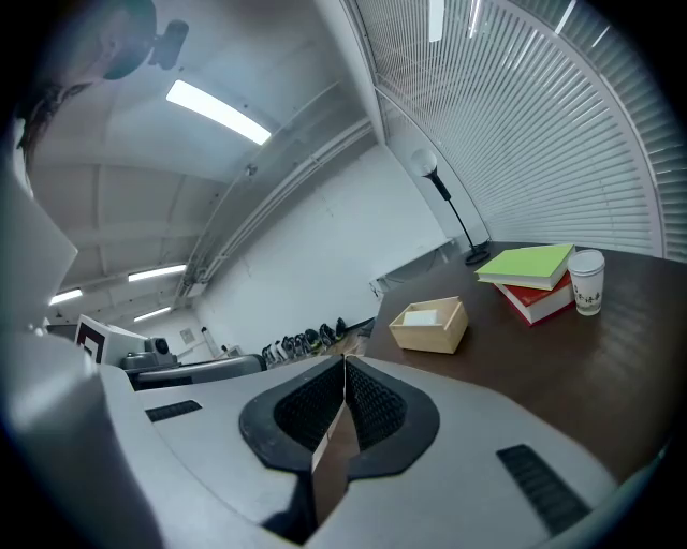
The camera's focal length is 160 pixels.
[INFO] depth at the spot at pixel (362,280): 2.60 m
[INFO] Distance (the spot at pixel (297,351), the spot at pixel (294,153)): 3.71 m
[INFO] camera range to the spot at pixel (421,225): 2.13 m
